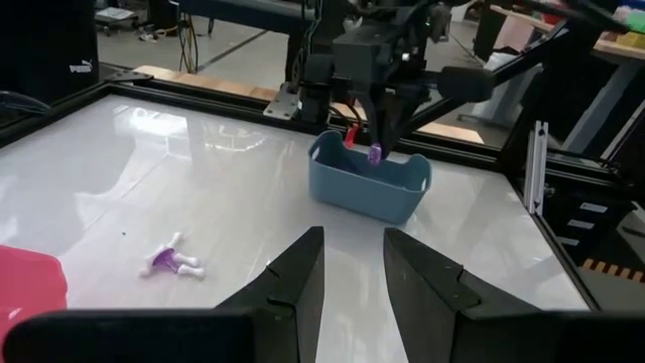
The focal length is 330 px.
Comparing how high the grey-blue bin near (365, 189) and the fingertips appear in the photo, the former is higher.
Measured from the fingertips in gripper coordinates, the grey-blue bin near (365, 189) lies 3.6cm right, 8.1cm down and 26.4cm forward.
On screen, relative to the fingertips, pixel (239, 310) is lower.
